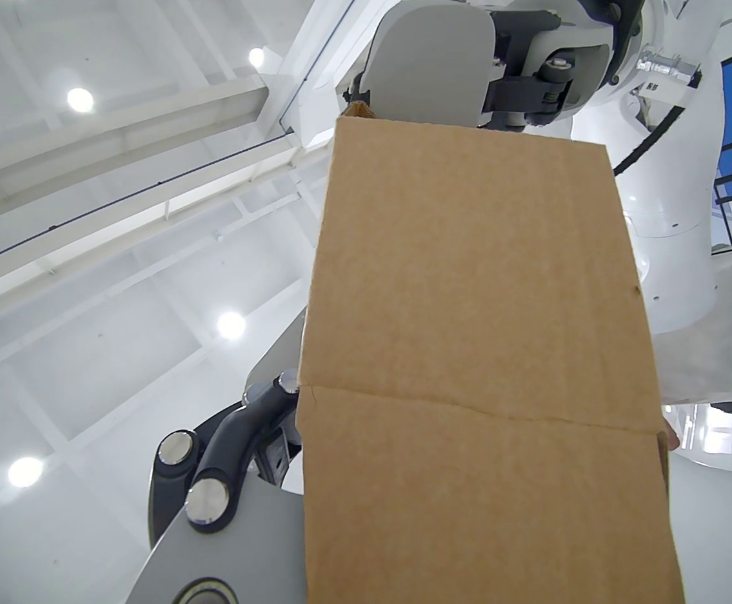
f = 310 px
- the carton @ column 482, row 345 vs the point at column 66, row 546 nearer camera: carton @ column 482, row 345
- farther from viewpoint the point at column 591, row 236 vs the point at column 238, row 309: point at column 238, row 309
- the point at column 239, row 86 depth (feet): 11.3
- sensor-to-point at column 244, row 21 distance (feet): 11.6
- distance from camera to the point at column 287, row 9 (feet): 12.4
- the point at column 160, row 159 distance to camera (feet): 11.0
